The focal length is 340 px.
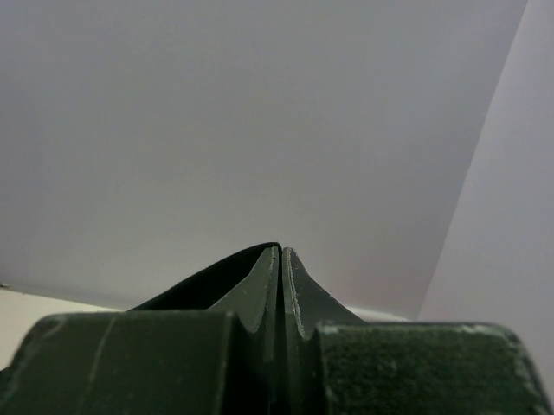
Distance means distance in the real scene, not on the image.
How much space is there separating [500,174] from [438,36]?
274 mm

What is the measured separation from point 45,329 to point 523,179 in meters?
0.65

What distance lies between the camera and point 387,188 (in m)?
0.74

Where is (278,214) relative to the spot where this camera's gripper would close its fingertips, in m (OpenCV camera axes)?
(-0.012, -0.013, 0.643)

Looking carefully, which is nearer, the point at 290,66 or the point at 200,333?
the point at 200,333

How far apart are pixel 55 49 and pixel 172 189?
0.37 meters

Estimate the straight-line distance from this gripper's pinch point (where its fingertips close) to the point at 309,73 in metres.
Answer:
0.59

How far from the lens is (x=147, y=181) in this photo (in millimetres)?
793

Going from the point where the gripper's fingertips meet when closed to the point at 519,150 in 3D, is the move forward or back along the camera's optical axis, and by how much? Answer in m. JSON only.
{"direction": "forward", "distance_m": 0.404}

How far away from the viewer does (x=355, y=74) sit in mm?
656

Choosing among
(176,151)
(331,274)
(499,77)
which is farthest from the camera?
(331,274)

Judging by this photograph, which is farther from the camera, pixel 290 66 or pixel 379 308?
pixel 379 308

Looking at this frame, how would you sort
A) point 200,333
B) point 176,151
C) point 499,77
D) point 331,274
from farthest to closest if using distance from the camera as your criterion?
point 331,274 → point 176,151 → point 499,77 → point 200,333

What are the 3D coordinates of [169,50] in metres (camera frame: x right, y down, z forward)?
(-0.229, -0.324, 0.673)

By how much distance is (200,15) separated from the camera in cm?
64.2

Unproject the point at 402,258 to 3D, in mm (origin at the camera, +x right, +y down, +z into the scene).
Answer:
(282, 109, 806)

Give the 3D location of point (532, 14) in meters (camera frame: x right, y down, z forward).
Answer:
(0.418, -0.334, 0.567)

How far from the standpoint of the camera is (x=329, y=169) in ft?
2.42

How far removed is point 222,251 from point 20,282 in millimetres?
623

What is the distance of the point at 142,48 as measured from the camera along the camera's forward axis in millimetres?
677

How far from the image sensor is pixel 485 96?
647mm

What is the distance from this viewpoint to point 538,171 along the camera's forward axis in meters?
0.50

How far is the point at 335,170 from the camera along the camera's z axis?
2.415ft

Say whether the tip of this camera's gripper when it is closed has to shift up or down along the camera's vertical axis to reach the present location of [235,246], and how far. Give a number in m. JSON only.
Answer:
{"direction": "down", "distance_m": 0.066}

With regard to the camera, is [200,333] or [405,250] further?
[405,250]

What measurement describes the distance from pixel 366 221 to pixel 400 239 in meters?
0.09

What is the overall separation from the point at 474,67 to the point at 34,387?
764 millimetres
